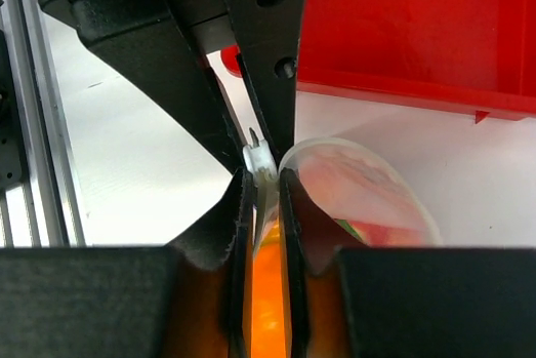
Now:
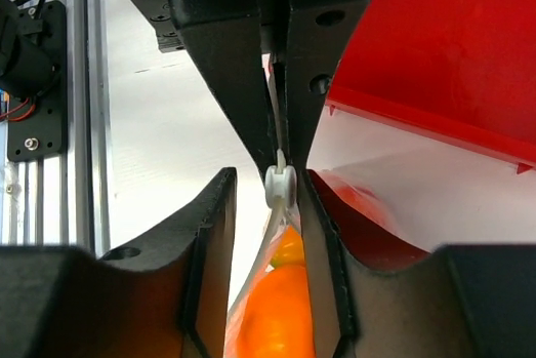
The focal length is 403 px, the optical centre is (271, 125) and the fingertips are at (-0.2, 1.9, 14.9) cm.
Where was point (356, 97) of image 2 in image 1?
[322, 75]
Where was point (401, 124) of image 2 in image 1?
[363, 94]
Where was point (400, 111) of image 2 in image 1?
[359, 80]
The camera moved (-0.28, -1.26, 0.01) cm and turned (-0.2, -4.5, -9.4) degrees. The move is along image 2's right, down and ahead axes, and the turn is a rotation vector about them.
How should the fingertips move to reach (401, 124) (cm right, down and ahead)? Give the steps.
Same point in image 1: (363, 94)
Lens distortion: small
With the camera's turn undone = (363, 94) rotated by (0.2, 4.5, 9.4) degrees = (401, 110)
Shift in y = 110 − 124 = -14 px
Pixels from centre = 110 − 125 = -15 px
Depth = (focal length × move down − pixels from centre × move ahead) ÷ shift = (403 × (-1.26) − (-15) × 0.01) ÷ (-14) = (-507.78 − (-0.15)) ÷ (-14) = -507.63 ÷ (-14) = 36.3 cm
Right of the camera = (x − centre x) × depth ÷ focal length = (401 − 271) × 36.3 ÷ 403 = 11.7 cm
Down from the camera = (y − centre y) × depth ÷ focal length = (124 − 125) × 36.3 ÷ 403 = -0.1 cm
Offset = (right, down, depth) − fingertips = (11.7, -0.1, 36.3) − (-0.2, 1.9, 14.9) = (11.9, -2.0, 21.4) cm
Between the fingers? no
